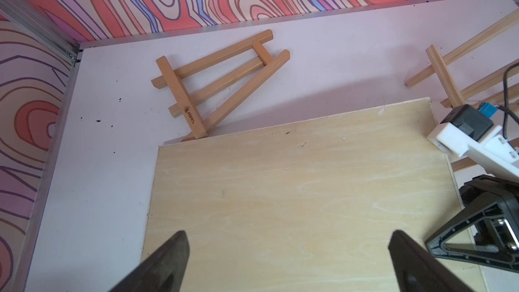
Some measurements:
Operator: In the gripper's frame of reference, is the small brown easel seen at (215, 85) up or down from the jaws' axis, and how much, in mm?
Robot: down 37 millimetres
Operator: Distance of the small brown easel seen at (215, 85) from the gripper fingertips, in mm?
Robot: roughly 398 millimetres
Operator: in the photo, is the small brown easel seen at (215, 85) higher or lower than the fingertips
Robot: higher
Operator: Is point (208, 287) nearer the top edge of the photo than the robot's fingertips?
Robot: no
